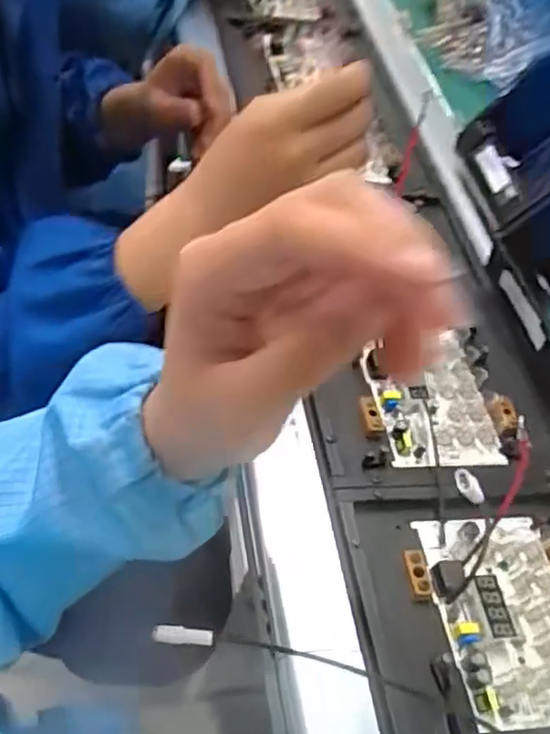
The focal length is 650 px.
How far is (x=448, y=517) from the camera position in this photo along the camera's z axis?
0.454 m

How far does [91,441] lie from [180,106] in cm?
47.2

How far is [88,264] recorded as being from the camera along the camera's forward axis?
0.462 m

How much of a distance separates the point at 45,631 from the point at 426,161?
64.5 cm

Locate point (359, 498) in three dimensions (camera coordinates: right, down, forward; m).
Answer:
(0.056, 0.096, 0.445)

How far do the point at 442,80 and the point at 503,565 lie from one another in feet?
2.193

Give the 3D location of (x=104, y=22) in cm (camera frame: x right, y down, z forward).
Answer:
(-20.9, -39.3, 83.0)

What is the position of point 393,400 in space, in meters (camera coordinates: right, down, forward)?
(0.088, 0.033, 0.513)

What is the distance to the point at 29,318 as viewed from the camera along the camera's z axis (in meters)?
0.453

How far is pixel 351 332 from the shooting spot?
179 millimetres

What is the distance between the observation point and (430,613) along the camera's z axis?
0.402 metres

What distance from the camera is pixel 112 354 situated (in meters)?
0.288

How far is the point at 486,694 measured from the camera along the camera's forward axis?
36.9 cm

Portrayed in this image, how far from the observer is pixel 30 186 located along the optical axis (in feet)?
2.326

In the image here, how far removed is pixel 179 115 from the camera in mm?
649
